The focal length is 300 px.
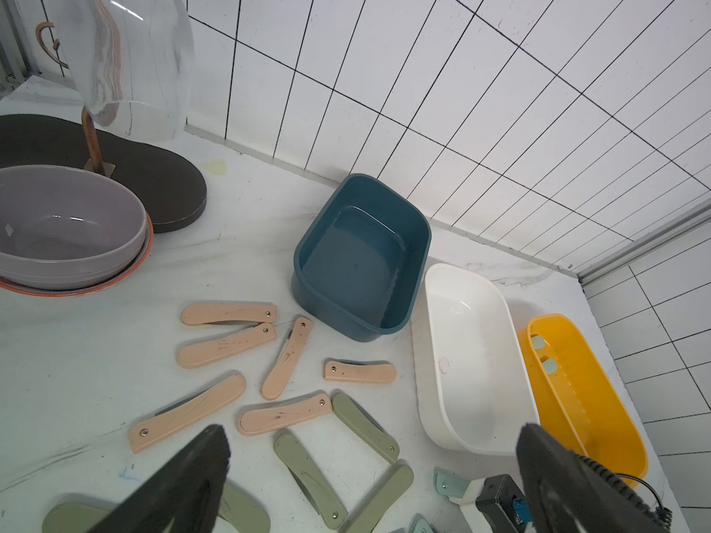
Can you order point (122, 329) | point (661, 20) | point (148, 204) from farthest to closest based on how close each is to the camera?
1. point (661, 20)
2. point (148, 204)
3. point (122, 329)

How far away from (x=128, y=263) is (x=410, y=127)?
42.4 centimetres

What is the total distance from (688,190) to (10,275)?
1013 mm

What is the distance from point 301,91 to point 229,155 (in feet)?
0.465

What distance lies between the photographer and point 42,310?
0.930ft

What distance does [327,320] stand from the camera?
14.85 inches

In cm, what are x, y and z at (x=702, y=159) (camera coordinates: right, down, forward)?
(64.4, -18.6, 53.3)

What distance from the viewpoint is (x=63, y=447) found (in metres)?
0.246

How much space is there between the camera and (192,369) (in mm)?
309

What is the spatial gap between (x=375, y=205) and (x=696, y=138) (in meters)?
0.573

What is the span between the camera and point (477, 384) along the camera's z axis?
45.6cm

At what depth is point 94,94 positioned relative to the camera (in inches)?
8.07

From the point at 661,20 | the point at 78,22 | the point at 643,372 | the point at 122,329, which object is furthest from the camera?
the point at 643,372

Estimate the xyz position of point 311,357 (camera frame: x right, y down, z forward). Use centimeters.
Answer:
(-5.2, 10.4, 36.6)

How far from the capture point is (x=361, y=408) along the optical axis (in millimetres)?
361

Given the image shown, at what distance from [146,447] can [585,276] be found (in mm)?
986

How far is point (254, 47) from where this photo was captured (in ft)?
1.349

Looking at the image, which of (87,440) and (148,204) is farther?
(148,204)

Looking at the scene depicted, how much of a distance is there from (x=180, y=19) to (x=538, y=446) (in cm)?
27.4

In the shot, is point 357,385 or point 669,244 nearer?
point 357,385

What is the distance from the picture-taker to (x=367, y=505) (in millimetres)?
309

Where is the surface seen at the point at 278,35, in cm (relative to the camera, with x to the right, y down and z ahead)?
(-10.1, -28.5, 40.1)

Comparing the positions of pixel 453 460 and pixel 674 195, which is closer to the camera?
pixel 453 460
